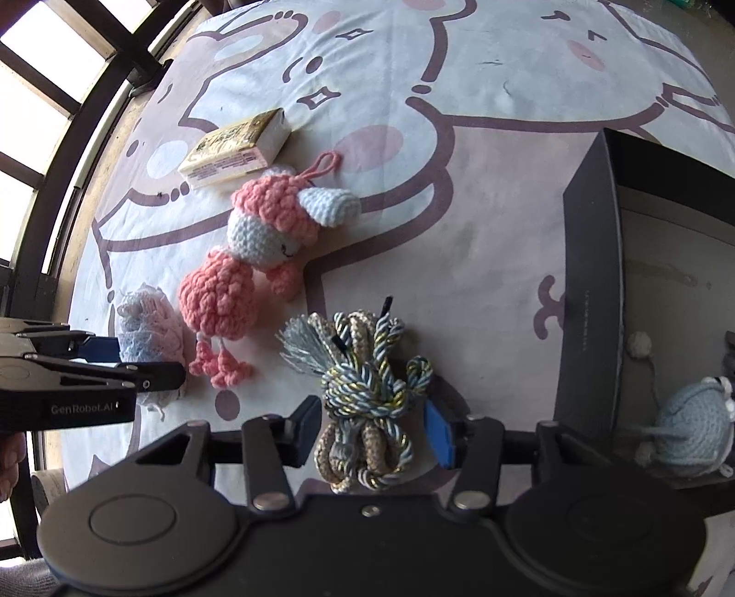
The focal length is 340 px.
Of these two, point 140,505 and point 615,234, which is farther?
point 615,234

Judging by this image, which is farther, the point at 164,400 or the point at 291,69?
the point at 291,69

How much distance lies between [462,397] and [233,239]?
0.498 ft

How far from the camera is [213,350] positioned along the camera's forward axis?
20.5cm

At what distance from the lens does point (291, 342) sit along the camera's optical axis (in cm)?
14.6

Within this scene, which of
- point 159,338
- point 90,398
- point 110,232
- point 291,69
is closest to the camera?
point 90,398

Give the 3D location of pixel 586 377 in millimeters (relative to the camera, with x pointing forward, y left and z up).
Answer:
(128, -94, -26)

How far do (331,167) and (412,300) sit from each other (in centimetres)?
10.4

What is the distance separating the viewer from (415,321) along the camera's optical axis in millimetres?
188

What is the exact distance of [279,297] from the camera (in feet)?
0.672

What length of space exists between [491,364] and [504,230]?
3.06 inches

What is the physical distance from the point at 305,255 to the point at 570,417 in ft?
0.574

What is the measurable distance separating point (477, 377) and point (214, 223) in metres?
0.209

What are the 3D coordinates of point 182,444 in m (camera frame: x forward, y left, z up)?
(0.073, 0.049, -0.032)

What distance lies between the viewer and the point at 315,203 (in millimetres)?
161

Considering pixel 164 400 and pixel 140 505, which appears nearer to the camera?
pixel 140 505

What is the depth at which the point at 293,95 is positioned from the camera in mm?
241

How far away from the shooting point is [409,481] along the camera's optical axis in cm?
16.4

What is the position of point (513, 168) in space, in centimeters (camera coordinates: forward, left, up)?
(19.1, -8.9, 9.6)

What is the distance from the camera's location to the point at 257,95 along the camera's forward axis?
251 millimetres

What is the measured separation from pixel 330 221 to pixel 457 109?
0.451ft

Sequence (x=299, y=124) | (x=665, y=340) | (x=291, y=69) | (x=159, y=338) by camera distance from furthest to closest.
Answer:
1. (x=291, y=69)
2. (x=299, y=124)
3. (x=159, y=338)
4. (x=665, y=340)

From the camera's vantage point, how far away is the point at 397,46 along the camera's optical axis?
230 mm
